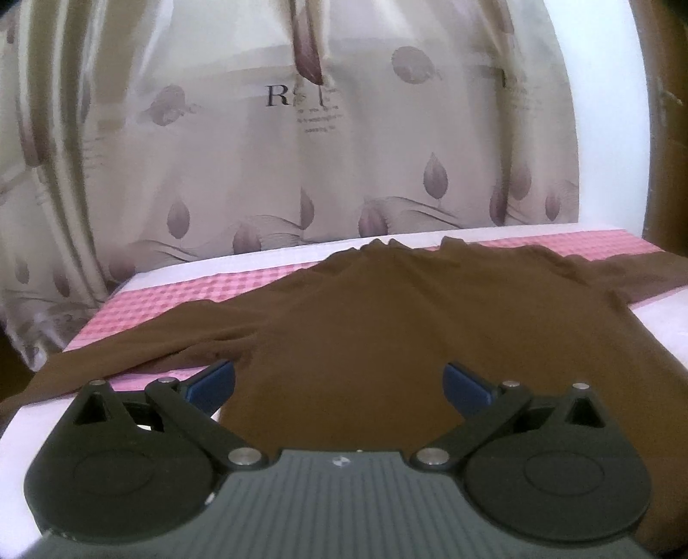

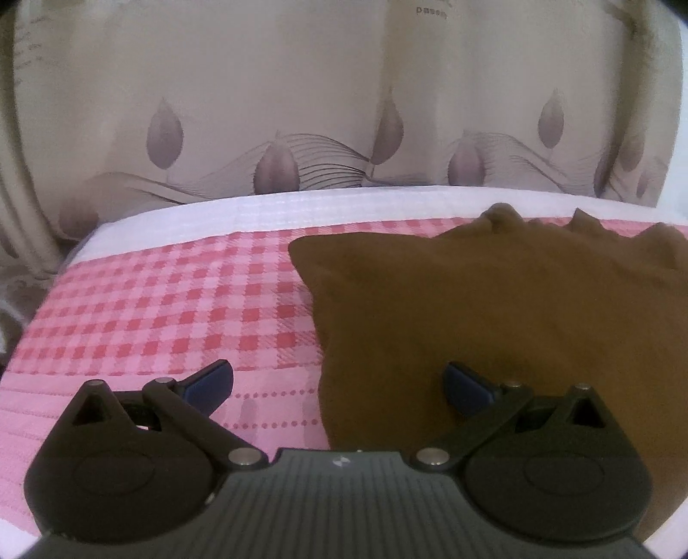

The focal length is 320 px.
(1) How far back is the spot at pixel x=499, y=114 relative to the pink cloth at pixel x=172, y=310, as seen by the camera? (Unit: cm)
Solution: About 10 cm further away.
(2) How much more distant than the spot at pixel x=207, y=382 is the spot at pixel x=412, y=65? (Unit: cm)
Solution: Estimated 17 cm.
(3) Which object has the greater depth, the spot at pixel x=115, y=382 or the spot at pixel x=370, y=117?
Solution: Probably the spot at pixel x=370, y=117.
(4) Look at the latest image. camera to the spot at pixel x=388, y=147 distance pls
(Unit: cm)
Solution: That's 35 cm.
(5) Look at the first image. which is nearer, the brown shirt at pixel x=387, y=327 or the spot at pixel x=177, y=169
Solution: Looks like the brown shirt at pixel x=387, y=327.
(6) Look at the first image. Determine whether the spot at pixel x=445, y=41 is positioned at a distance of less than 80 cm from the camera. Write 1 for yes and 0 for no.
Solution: 1
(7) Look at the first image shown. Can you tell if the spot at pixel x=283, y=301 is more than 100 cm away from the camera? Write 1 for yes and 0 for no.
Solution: 0
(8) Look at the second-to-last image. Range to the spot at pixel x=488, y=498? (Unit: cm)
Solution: It's roughly 4 cm from the lens.
